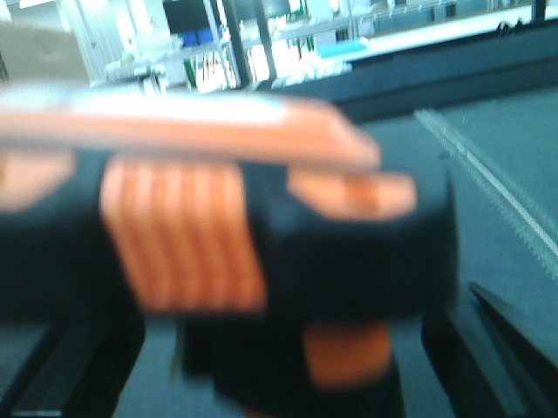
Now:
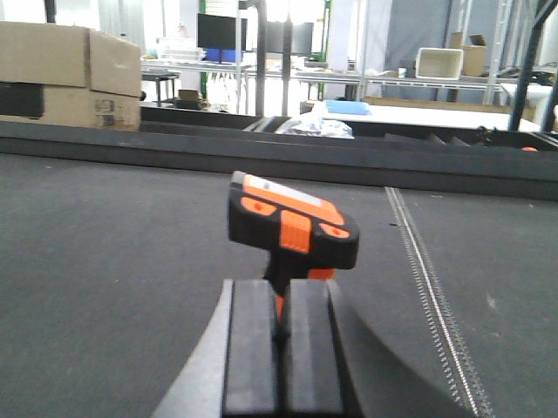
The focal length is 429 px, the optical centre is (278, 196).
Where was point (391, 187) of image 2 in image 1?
[422, 109]
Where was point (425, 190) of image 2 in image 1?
[469, 101]
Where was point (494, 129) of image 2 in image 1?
[518, 22]
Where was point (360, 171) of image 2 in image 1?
[375, 99]
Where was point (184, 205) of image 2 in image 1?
hidden
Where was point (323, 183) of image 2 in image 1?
hidden
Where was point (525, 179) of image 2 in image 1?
out of view
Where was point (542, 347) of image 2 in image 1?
out of view
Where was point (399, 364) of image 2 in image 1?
on the gripper
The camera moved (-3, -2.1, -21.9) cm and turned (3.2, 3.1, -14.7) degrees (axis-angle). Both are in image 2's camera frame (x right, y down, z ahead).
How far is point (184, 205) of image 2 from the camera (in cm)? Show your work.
Match in image 1: hidden, so can't triangulate
Estimated depth: about 74.9 cm
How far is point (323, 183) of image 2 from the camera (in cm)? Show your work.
Match in image 1: hidden, so can't triangulate
Estimated depth: about 90.1 cm
